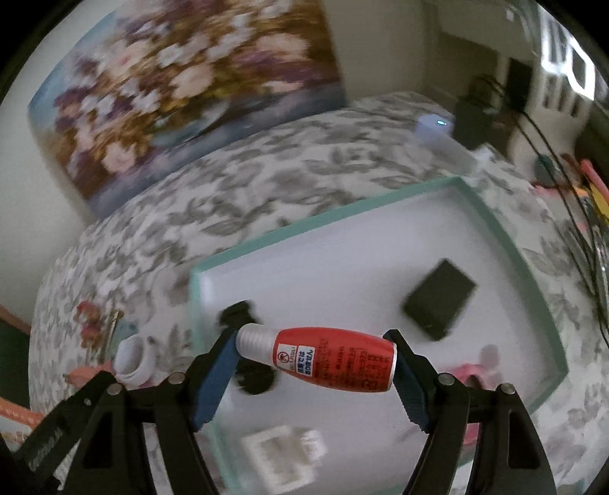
Hey, which is nearer the camera, the spot at pixel <446, 289> or the spot at pixel <359, 236>?
Answer: The spot at pixel <446, 289>.
Let me check the distance from the spot at pixel <450, 174> to the spot at pixel <235, 447>. (in inches)
Answer: Approximately 14.8 inches.
Which is farther out, the spot at pixel <188, 252> or the spot at pixel <235, 447>?
Answer: The spot at pixel <188, 252>.
Depth estimate for the spot at pixel <184, 297>, please. (in inches)
Answer: Approximately 9.1 inches.
What's the camera depth reading for the spot at pixel <306, 273> (inches)?
Answer: Approximately 8.3 inches.
